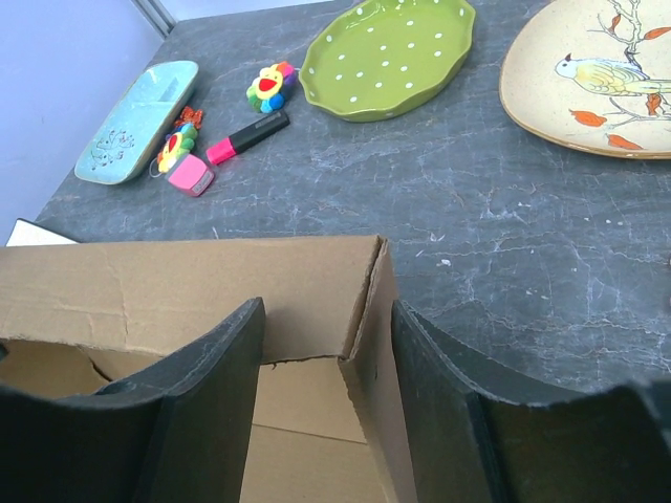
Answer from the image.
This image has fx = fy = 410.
<question>Quick one: depth of the spot at pixel 575,27 (meters)?</question>
<answer>Around 0.364 m.</answer>
<question>Compare the depth of the spot at pixel 528,182 and the spot at pixel 285,280; which is closer to the camera?</question>
<answer>The spot at pixel 285,280.</answer>
<question>Which is closest to the camera between the spot at pixel 570,170 and the spot at pixel 375,85?</question>
<answer>The spot at pixel 570,170.</answer>
<question>Give the depth of the spot at pixel 394,329 relative to the camera. Report lengths in meters.</question>
<answer>Around 0.137 m.</answer>
